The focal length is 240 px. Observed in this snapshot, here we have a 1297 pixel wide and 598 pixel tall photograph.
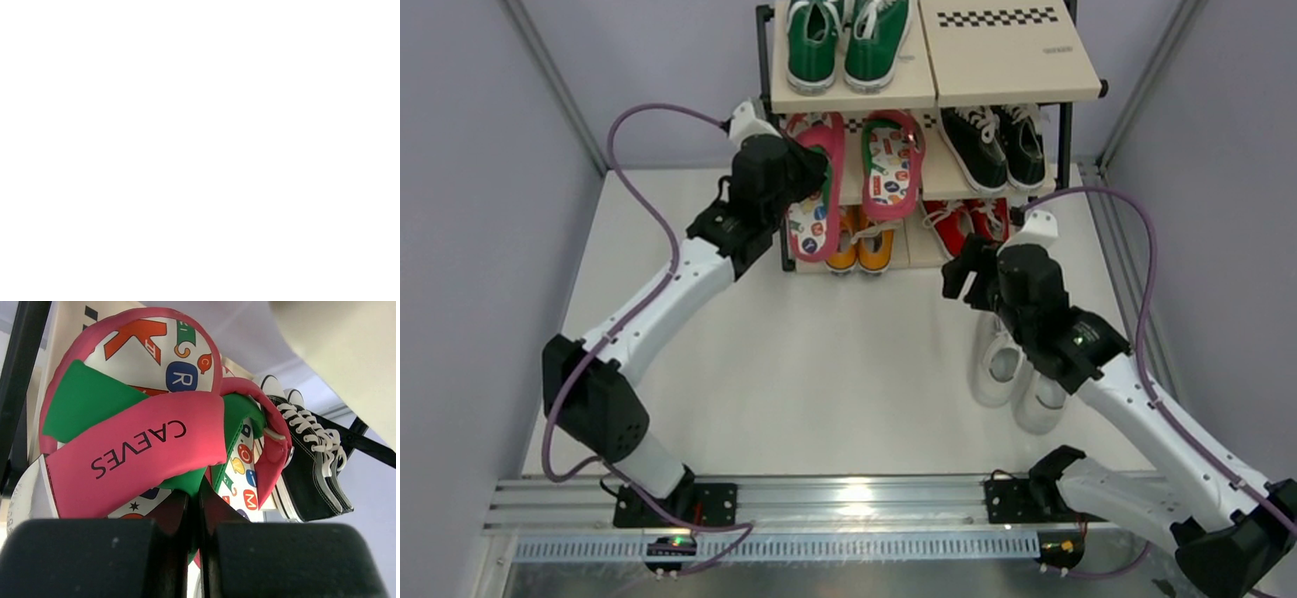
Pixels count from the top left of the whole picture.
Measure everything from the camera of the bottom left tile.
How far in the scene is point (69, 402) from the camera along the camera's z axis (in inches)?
4.65

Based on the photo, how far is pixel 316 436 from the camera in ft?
1.16

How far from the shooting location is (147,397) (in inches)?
4.79

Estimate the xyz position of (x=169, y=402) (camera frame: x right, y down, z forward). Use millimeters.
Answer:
(-14, -23, 117)

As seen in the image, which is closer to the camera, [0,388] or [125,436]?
[125,436]

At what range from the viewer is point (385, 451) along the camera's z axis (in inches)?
15.83

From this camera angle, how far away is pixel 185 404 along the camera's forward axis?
118 mm

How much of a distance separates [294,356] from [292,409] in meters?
0.19

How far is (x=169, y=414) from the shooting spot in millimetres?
115

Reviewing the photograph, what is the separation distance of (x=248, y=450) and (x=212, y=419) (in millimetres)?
184

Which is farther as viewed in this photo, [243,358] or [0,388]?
[243,358]

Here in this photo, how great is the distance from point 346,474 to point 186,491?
0.70m

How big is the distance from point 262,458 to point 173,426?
19.4 cm

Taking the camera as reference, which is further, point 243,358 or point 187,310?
point 243,358

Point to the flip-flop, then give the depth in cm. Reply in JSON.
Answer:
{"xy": [133, 431], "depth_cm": 11.2}

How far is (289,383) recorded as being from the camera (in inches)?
23.57

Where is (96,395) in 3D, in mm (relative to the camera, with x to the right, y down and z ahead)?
(-51, -27, 120)

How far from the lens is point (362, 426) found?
0.44 metres
